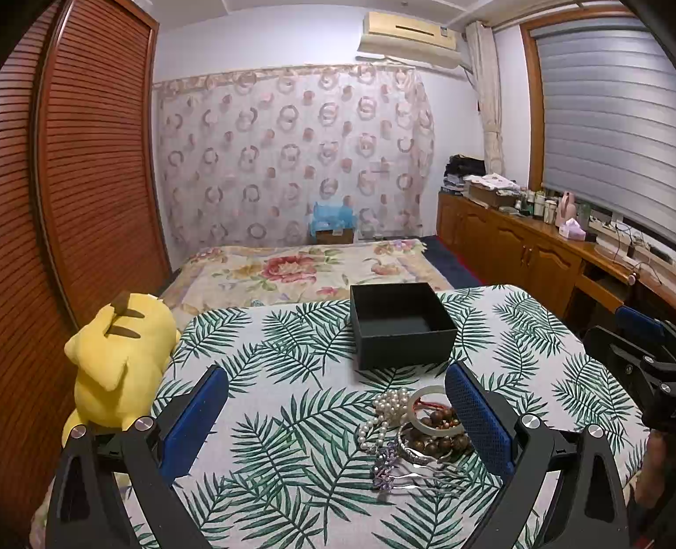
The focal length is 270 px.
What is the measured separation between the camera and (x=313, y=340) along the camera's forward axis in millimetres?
390

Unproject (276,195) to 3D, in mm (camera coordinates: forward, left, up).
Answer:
(2094, 492, 642)

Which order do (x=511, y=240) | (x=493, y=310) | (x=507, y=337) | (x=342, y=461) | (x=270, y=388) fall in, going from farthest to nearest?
1. (x=511, y=240)
2. (x=493, y=310)
3. (x=507, y=337)
4. (x=270, y=388)
5. (x=342, y=461)

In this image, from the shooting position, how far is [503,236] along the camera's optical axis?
153.3 cm

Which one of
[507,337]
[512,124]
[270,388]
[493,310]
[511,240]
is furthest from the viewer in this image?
[512,124]

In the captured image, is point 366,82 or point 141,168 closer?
point 141,168

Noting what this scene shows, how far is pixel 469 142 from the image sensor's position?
2086 mm

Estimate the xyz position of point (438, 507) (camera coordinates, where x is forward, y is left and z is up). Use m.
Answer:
(0.162, -0.091, -0.207)

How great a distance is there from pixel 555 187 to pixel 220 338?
2181 millimetres

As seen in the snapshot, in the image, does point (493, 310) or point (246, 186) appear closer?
point (493, 310)

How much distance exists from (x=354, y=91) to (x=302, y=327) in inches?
83.67

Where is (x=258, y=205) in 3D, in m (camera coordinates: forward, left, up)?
(2.096, 0.646, 0.569)

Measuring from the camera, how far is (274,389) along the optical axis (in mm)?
304

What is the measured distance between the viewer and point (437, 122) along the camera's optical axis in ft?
6.575

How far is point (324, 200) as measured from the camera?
2.195 meters

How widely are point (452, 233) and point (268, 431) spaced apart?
7.382 ft

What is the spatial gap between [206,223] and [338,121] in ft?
4.482

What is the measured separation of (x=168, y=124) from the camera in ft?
5.410

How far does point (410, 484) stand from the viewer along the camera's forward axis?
0.620ft

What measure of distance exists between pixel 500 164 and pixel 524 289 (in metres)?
1.142

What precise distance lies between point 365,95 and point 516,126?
4.141 feet

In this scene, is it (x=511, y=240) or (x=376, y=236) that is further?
(x=376, y=236)

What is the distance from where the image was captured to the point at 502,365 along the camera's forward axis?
1.048 feet
